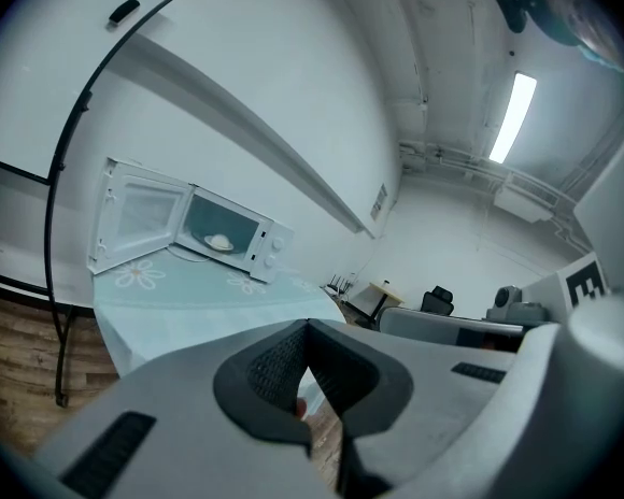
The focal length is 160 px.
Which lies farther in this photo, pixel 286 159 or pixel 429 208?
pixel 429 208

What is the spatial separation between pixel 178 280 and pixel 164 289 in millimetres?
68

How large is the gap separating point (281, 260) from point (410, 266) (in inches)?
108.36

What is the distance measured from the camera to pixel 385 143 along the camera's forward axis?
6.258 feet

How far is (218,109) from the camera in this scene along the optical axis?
64.2 cm

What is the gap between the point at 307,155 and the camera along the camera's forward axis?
1.065m

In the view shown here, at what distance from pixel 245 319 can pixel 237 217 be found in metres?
0.407

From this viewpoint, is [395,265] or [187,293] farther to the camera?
[395,265]

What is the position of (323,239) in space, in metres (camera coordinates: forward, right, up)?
(1.945, 0.136, 0.123)

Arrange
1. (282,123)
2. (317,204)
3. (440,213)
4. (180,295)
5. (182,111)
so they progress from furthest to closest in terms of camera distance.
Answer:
(440,213) → (317,204) → (282,123) → (182,111) → (180,295)

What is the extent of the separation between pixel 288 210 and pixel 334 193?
1.659ft

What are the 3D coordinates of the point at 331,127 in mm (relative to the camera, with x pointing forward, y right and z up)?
(1112, 167, 987)

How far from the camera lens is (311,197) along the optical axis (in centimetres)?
150.7

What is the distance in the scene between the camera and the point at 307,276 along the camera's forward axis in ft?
6.645

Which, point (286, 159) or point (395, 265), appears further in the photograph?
point (395, 265)

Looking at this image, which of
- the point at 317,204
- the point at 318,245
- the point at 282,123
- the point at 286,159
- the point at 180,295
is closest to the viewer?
the point at 180,295

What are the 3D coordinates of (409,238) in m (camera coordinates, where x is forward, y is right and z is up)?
(2.763, 1.807, 0.195)

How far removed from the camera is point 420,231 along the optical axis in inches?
105.22

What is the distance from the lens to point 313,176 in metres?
1.356

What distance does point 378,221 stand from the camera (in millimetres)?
2708

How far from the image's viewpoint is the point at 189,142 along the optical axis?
631mm

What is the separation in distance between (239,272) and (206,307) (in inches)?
11.17

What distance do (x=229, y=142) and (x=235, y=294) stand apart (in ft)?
2.847
